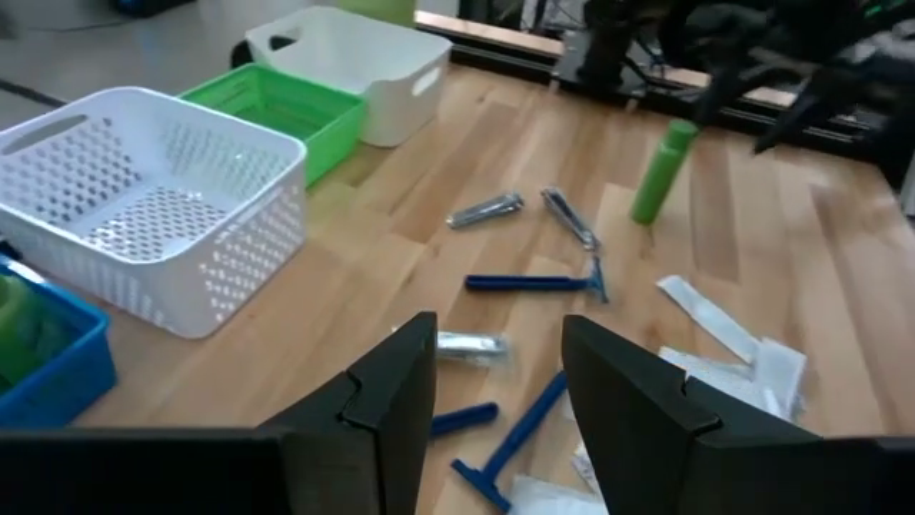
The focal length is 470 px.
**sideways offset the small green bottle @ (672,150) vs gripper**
Right by 17.3 centimeters.

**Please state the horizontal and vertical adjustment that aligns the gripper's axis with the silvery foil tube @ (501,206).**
Right by 2.6 centimeters, then down by 4.5 centimeters.

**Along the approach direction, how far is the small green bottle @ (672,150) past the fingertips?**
31.4 centimeters.

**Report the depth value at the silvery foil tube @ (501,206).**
43.3 centimeters.

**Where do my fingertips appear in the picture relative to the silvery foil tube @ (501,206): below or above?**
Below.

